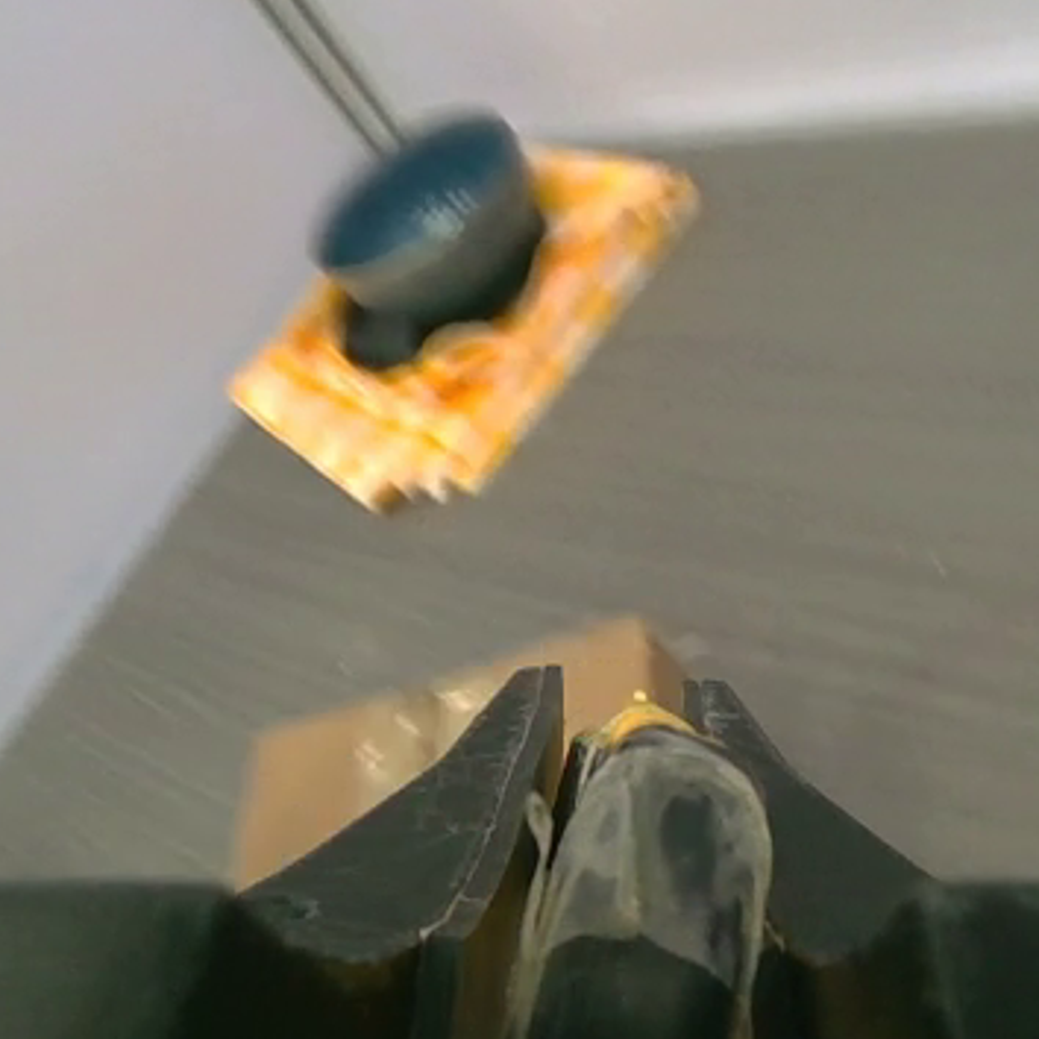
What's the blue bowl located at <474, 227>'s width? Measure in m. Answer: 0.128 meters, roughly.
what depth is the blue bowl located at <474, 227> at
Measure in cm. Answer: I'd say 62.6 centimeters.
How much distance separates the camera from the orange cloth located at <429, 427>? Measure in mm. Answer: I'd estimate 637 millimeters.
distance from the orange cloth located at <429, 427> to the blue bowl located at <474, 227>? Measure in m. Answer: It's about 0.111 meters.
